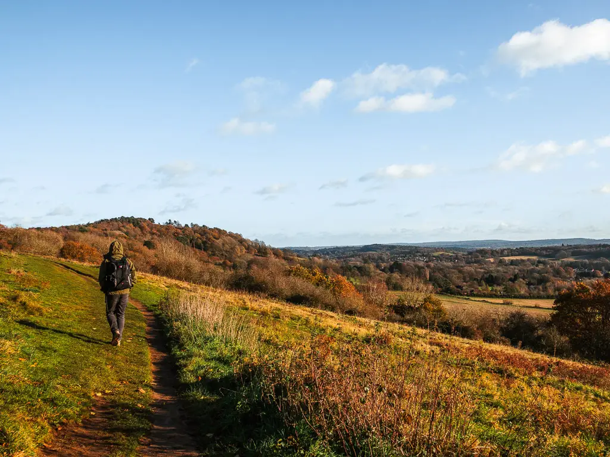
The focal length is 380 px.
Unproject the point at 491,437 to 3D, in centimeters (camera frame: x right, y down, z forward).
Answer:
(281, 315, 575)

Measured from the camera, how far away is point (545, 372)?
6.29 meters

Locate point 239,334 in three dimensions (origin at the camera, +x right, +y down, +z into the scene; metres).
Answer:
(-1.89, 3.08, 11.03)

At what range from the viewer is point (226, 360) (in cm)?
902

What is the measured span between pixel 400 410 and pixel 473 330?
42.0 m

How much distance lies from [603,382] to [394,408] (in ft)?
62.9

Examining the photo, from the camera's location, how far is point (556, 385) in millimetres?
16141

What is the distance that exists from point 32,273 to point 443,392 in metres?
20.2

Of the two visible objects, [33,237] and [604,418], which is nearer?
[604,418]

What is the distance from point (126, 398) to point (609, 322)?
49887 mm

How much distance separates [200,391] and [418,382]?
4056 millimetres

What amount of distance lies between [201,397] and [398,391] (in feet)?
12.2

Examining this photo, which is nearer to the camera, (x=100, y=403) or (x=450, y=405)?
(x=450, y=405)

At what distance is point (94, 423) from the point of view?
5.28m

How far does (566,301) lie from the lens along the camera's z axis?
4403 cm

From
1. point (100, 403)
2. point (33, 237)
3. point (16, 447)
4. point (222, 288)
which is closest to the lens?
point (16, 447)

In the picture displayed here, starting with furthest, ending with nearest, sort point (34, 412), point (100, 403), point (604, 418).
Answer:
point (604, 418) > point (100, 403) > point (34, 412)

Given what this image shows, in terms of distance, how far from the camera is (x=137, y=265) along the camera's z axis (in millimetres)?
54625

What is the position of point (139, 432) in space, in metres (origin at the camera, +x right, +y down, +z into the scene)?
(-2.30, 2.82, 5.27)

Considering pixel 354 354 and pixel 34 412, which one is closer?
pixel 34 412

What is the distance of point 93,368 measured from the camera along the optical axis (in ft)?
23.7

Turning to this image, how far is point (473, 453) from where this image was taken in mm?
4324

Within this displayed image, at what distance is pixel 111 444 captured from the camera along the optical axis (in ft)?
15.9
